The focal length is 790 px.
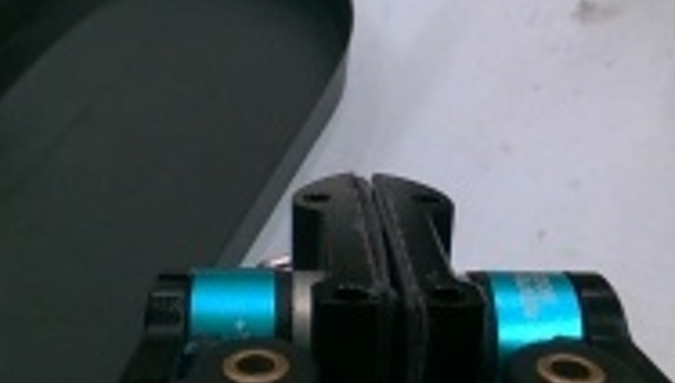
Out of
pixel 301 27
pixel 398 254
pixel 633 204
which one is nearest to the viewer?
pixel 398 254

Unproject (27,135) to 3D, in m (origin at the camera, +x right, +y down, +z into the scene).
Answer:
(-0.131, -0.024, 0.324)

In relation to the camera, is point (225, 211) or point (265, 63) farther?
point (265, 63)

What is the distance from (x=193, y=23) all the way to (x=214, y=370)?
0.325 metres

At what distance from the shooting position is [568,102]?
37.1cm

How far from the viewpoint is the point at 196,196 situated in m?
0.316

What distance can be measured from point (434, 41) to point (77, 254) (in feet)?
0.651

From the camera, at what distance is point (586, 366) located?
0.074 m

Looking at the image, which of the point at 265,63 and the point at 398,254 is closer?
the point at 398,254

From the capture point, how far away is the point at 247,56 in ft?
1.202

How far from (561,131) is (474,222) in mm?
69

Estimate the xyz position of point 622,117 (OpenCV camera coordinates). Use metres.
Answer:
(0.130, -0.034, 0.369)

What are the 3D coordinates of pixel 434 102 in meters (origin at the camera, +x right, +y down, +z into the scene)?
(0.044, -0.040, 0.362)

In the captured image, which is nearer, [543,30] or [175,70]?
[175,70]

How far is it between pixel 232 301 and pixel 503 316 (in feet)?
0.096

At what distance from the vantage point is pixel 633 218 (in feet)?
1.097

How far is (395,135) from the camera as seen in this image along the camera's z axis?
1.141 feet

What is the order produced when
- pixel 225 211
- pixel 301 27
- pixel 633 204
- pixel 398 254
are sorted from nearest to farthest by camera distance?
pixel 398 254 → pixel 225 211 → pixel 633 204 → pixel 301 27

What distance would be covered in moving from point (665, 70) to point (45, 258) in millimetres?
300

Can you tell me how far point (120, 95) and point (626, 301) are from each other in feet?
0.745

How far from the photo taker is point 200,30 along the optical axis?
373 millimetres

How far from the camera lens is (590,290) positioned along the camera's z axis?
0.286 feet

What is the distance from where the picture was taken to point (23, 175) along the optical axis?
31.2 centimetres
